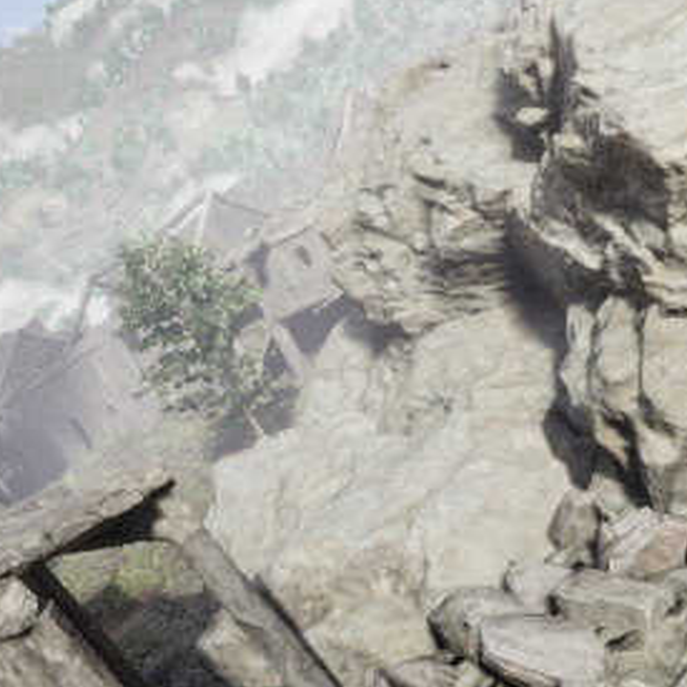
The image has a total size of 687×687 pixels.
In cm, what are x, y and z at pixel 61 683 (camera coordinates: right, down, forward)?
(-273, 329, 725)

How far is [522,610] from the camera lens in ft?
28.8

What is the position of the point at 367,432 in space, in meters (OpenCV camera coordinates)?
(0.41, 1.86, 16.30)

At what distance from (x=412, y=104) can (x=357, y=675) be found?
9965 mm

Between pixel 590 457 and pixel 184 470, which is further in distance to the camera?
pixel 184 470

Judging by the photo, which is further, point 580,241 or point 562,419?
point 562,419

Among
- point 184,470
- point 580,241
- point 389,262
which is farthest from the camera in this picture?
point 184,470

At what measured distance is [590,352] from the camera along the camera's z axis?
33.6 ft

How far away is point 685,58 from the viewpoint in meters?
8.82

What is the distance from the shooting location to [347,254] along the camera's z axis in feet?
53.5

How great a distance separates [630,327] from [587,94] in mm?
2608

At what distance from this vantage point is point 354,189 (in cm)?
1618

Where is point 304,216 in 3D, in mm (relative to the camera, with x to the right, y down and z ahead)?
(-1743, -4960, 32847)

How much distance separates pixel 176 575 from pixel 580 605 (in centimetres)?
1366

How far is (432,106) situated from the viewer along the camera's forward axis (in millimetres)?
14463

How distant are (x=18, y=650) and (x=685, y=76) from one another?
28.1 feet

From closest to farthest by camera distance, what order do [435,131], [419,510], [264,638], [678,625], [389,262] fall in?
[678,625] → [264,638] → [419,510] → [435,131] → [389,262]

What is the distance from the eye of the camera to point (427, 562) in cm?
1056

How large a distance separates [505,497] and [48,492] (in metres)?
6.13

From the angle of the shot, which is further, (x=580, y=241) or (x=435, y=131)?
(x=435, y=131)

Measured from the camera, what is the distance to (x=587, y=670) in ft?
24.3

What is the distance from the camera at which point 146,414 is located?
42.2 metres

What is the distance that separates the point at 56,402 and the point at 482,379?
37.9m
